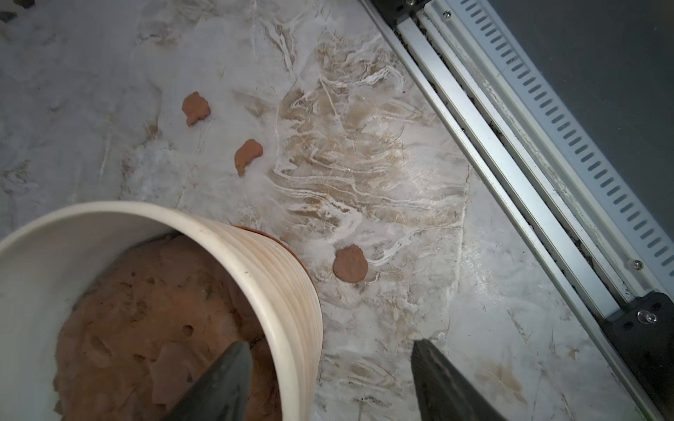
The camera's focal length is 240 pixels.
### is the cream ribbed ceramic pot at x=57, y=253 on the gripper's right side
no

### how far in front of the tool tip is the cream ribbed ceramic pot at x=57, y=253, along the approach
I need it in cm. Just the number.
5.6

